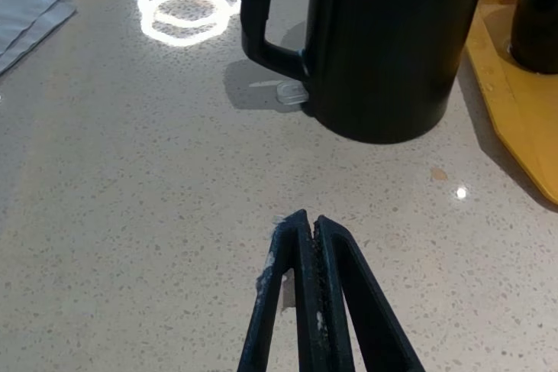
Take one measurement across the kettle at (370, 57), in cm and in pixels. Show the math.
Real size ≈ 16.6 cm
Edges: (248, 57), (460, 57)
Size in pixels = 460 - 248 = 212 px
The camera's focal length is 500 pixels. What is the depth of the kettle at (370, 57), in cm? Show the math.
Depth = focal length · real size / size in pixels = 500 · 16.6 / 212 = 39.2 cm
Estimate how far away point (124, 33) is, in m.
0.511
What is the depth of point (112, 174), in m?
0.411
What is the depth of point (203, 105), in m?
0.456
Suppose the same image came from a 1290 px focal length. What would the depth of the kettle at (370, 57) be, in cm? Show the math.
Depth = focal length · real size / size in pixels = 1290 · 16.6 / 212 = 101.0 cm
